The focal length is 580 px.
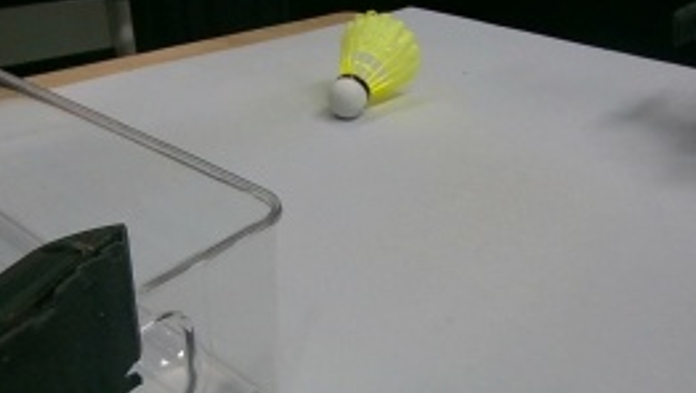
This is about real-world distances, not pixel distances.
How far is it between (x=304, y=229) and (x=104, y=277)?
7.90 inches

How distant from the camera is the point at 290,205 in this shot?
302 millimetres

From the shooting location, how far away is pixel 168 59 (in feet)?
1.664

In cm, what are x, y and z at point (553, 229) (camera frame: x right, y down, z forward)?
(10.8, 1.7, 29.7)

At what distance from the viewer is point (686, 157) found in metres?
0.388

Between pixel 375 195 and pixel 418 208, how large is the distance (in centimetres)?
2.5

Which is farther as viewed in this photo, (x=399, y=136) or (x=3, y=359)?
(x=399, y=136)

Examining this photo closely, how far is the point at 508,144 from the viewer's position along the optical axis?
0.389 metres

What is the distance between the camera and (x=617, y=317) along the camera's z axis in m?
0.239

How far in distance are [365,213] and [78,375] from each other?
0.230 metres

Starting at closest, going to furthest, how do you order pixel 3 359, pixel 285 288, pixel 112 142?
pixel 3 359, pixel 112 142, pixel 285 288

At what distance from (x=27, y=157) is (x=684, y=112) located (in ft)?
1.521

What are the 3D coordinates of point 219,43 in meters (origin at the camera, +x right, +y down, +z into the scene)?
(-0.120, -0.143, 0.553)

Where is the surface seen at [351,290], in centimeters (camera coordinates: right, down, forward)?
(0.2, 4.0, 24.4)

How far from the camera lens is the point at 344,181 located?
32.9 cm

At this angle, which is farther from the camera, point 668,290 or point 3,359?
point 668,290

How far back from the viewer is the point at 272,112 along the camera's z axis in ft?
1.355

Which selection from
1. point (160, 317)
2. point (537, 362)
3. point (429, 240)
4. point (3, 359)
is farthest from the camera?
point (429, 240)

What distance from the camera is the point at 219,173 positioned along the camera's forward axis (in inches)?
6.32

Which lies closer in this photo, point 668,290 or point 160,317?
point 160,317

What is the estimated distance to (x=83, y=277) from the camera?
7.8 cm

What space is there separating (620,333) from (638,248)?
7.3 cm

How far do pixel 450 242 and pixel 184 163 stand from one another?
152mm
